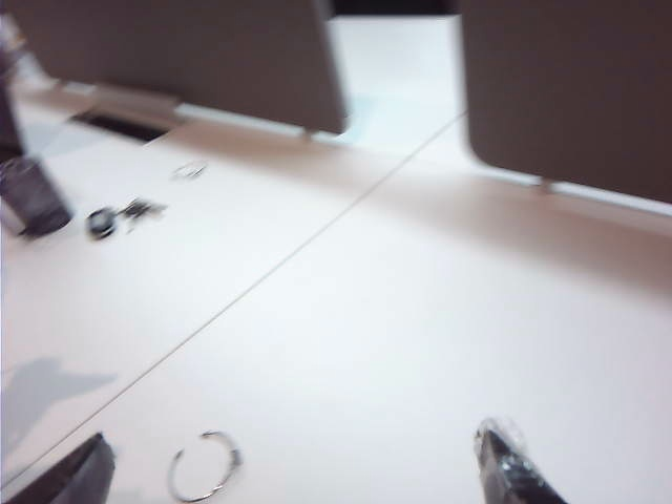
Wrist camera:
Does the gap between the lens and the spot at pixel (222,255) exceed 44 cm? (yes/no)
yes
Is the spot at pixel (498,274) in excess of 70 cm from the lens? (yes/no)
no
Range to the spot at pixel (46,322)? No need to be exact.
54 cm
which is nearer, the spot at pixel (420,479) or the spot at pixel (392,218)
the spot at pixel (420,479)
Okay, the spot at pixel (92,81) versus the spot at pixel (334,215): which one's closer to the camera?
the spot at pixel (334,215)
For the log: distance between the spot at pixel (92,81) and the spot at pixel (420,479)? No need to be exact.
117 cm
